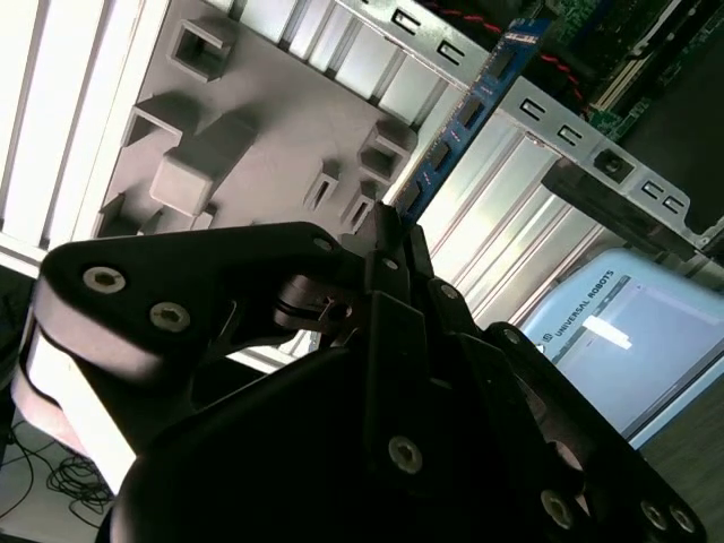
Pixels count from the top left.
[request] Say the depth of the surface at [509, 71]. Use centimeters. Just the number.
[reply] 13.7
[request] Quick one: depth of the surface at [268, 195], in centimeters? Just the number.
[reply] 38.4
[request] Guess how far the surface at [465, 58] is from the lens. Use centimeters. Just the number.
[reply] 18.4
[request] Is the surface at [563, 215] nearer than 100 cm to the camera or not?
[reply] Yes.
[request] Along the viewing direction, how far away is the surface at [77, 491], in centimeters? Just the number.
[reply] 168.2
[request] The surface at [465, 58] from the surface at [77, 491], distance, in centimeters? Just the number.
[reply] 209.1
